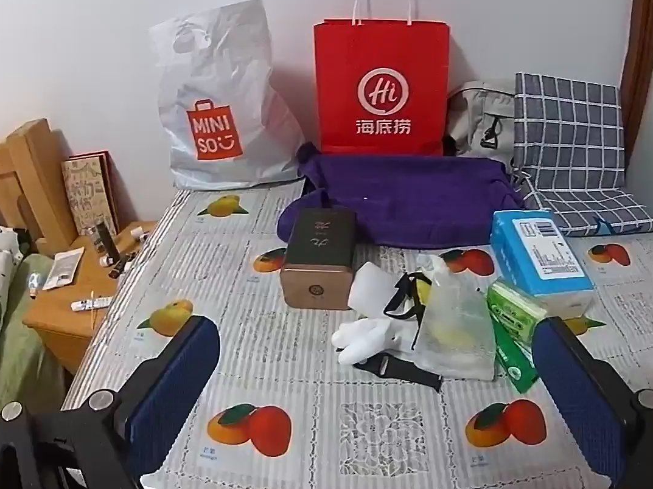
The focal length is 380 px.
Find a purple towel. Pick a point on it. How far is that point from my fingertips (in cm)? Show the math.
Where the fingertips would meet: at (376, 310), depth ≈ 13.1 cm
Purple towel: at (408, 200), depth ≈ 61.9 cm
Ahead = object depth - fingertip depth = 61.9 - 13.1 = 48.8 cm
Right of the fingertips ≈ 5.2 cm
Down from the fingertips ≈ -5.6 cm
Total distance = sqrt(ahead^2 + right^2 + down^2) = sqrt(48.8^2 + 5.2^2 + (-5.6)^2) = 49.4 cm
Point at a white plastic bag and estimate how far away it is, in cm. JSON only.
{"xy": [232, 131], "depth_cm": 55.3}
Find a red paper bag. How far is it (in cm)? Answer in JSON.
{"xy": [381, 74], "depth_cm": 60.3}
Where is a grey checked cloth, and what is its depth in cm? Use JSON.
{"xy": [570, 154], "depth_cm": 63.3}
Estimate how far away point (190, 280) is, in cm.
45.8
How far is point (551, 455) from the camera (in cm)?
27.3
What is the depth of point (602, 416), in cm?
6.3
